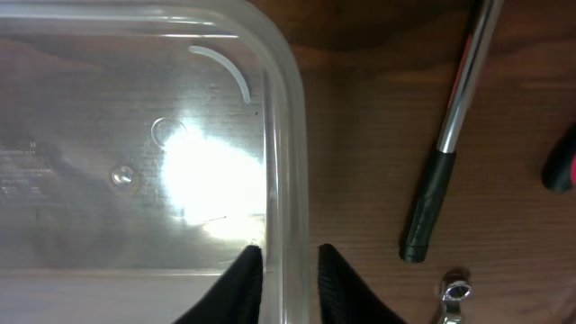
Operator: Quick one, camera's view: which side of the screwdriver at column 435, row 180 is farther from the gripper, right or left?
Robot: right
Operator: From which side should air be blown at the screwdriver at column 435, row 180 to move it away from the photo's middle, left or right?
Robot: left
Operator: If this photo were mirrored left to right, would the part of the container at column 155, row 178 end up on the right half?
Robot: yes
